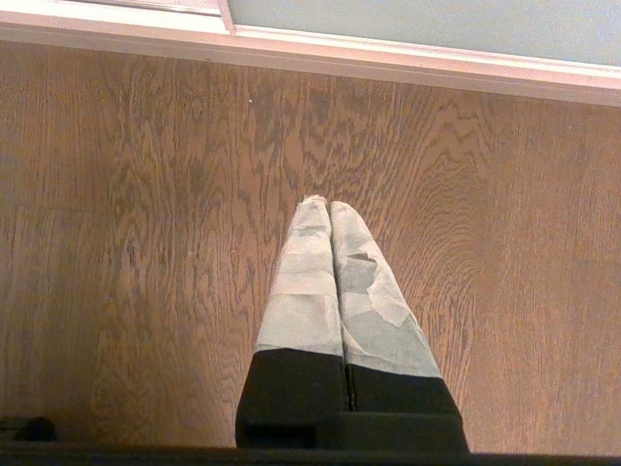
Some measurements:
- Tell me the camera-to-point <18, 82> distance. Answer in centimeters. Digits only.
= 53.4
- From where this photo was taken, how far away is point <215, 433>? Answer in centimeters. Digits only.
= 56.4
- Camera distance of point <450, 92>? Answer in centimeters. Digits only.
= 57.7
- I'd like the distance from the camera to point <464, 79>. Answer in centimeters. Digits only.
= 55.6
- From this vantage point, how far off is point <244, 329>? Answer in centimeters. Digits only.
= 56.3
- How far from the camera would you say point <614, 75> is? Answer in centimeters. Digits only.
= 50.8
